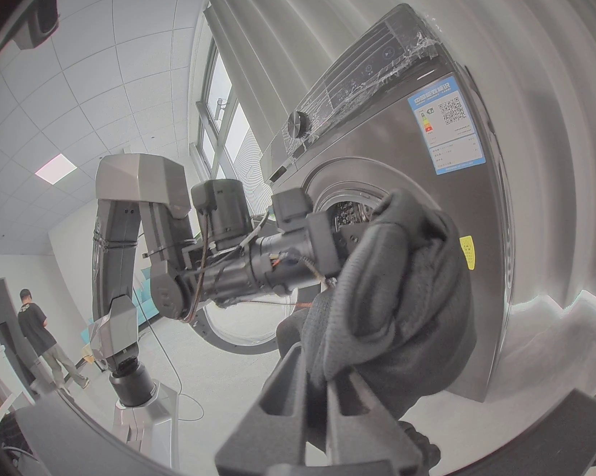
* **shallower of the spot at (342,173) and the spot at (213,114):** the spot at (342,173)
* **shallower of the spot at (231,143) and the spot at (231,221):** the spot at (231,221)
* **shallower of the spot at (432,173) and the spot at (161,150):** the spot at (432,173)
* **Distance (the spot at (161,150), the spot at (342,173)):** 4.0 m
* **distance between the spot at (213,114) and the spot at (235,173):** 0.9 m
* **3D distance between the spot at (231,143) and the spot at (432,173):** 2.7 m
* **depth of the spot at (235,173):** 2.8 m
